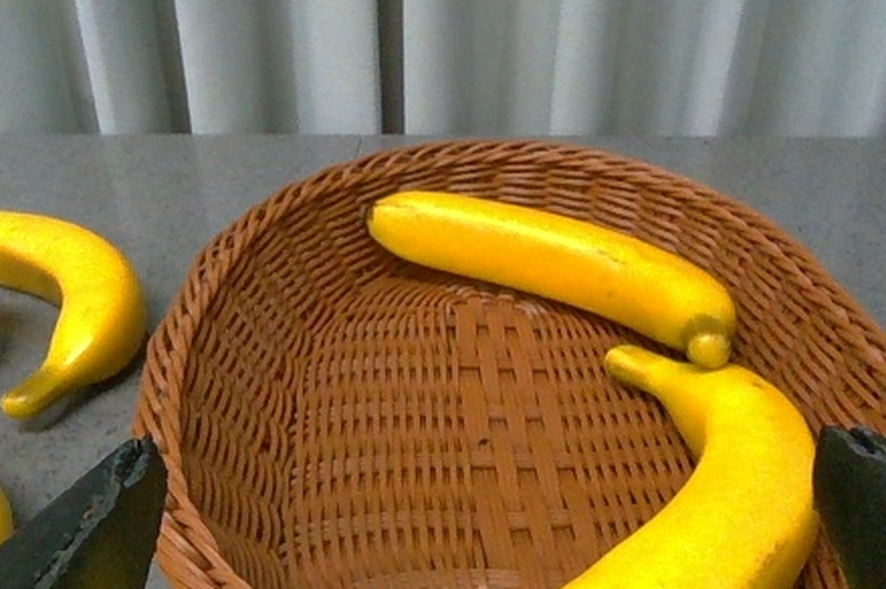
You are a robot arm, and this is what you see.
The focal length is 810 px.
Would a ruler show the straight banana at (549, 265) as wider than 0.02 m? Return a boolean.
True
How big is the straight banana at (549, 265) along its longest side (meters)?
close to 0.176 m
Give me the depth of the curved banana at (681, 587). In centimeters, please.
That's 21.6 cm.
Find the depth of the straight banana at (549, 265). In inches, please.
14.9 in from the camera.
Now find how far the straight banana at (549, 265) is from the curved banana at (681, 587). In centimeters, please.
I'd say 18.5 cm.
